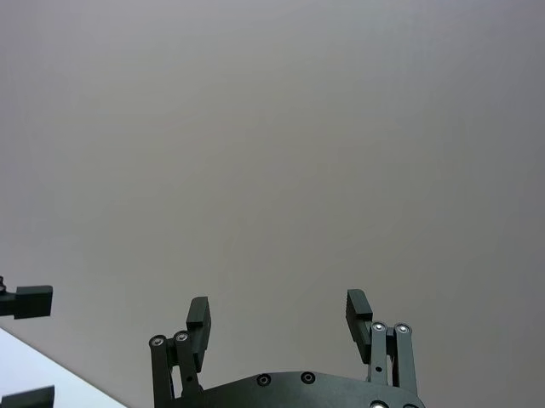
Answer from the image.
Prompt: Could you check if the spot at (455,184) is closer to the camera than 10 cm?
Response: no

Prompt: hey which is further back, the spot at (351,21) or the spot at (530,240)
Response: spot at (351,21)

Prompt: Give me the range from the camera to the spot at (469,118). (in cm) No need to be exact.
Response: 26

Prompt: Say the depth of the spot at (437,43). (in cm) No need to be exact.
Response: 27

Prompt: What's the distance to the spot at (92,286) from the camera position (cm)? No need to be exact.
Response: 41

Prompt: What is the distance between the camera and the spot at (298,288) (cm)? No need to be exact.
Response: 31

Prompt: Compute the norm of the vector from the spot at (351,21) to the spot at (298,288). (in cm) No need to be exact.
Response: 25

